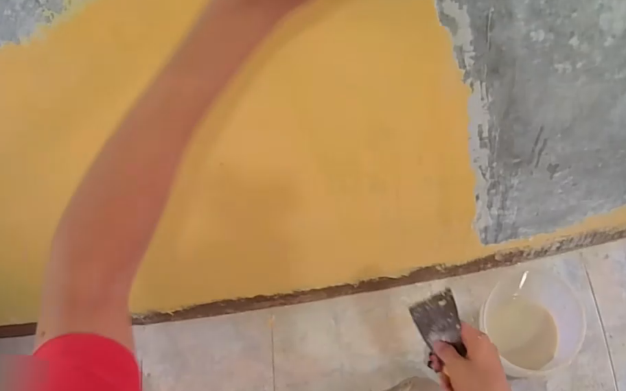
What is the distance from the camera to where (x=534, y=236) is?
2.637 ft

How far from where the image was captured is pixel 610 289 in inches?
31.26

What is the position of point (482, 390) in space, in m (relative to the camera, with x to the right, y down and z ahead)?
(0.183, 0.207, 0.394)

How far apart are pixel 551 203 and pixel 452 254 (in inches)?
9.42

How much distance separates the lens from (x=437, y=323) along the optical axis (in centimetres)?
49.0

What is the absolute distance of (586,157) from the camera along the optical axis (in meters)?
0.58

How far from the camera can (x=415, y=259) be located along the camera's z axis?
85.5cm

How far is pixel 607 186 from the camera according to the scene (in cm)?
66.2

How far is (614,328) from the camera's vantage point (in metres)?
0.74

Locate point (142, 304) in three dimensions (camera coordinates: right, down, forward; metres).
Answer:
(-0.429, 0.265, 0.975)

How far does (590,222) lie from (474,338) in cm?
54.7

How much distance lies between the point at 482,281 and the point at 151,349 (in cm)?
86.7

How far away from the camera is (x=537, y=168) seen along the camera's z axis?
603mm

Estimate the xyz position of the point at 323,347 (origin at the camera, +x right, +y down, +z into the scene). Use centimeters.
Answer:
(2.2, 34.5, 92.3)

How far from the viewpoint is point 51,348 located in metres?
0.21

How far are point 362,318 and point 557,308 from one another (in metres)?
0.45
